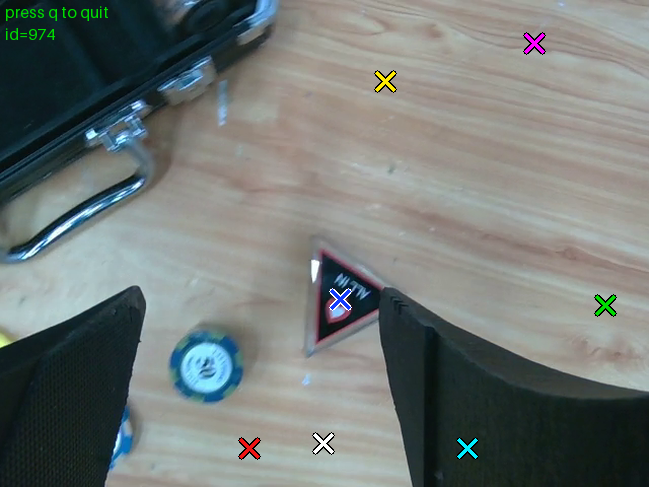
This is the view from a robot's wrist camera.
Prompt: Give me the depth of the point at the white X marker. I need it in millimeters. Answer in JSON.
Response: {"answer_mm": 261}

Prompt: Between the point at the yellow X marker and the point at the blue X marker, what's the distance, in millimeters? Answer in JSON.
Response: {"answer_mm": 133}

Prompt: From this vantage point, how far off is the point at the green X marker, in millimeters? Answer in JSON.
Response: {"answer_mm": 290}

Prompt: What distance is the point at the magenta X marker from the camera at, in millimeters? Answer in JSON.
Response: {"answer_mm": 282}

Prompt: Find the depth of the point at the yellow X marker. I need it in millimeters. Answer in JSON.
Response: {"answer_mm": 266}

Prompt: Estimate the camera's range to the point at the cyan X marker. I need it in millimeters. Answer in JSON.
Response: {"answer_mm": 84}

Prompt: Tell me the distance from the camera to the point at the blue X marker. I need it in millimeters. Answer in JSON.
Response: {"answer_mm": 254}

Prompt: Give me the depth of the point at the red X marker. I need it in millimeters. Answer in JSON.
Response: {"answer_mm": 253}

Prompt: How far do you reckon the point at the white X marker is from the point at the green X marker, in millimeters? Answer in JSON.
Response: {"answer_mm": 195}

